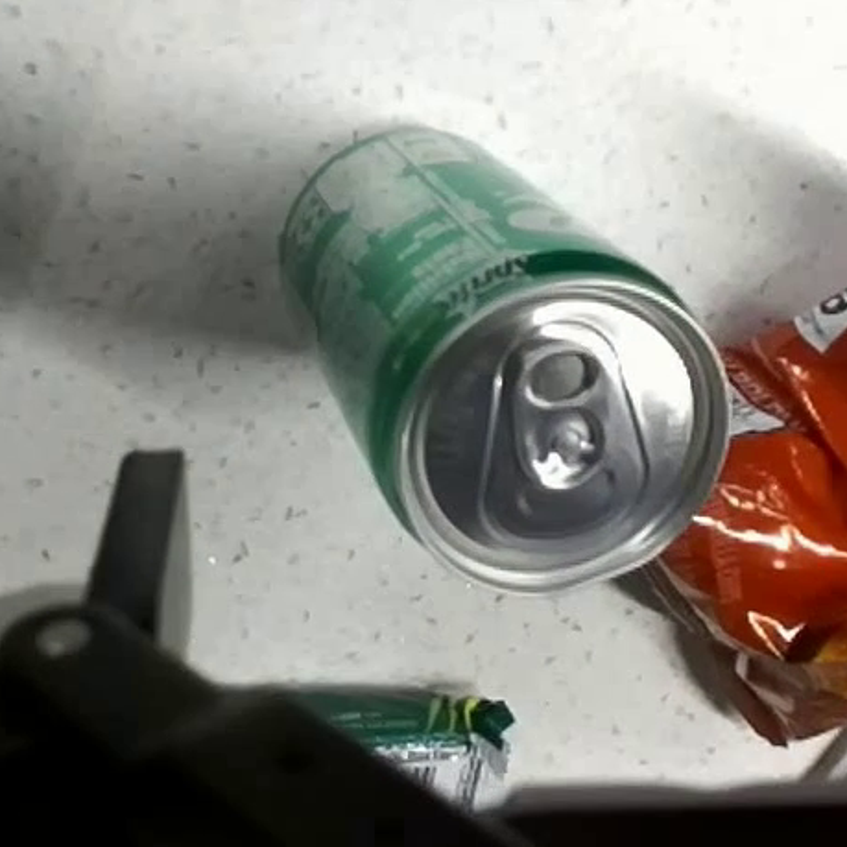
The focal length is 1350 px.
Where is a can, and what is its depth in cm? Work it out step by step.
Position in the image: (519, 357)
Edges: (387, 499), (587, 232)
Span in pixels = √((587 - 387)² + (499 - 232)²) = 334 px
Physical span ≈ 5.2 cm
Depth = focal length · physical span / span in pixels = 1350 · 5.2 / 334 = 21.0 cm
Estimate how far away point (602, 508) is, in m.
0.212
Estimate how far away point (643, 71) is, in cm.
29.7
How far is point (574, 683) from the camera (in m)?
0.360
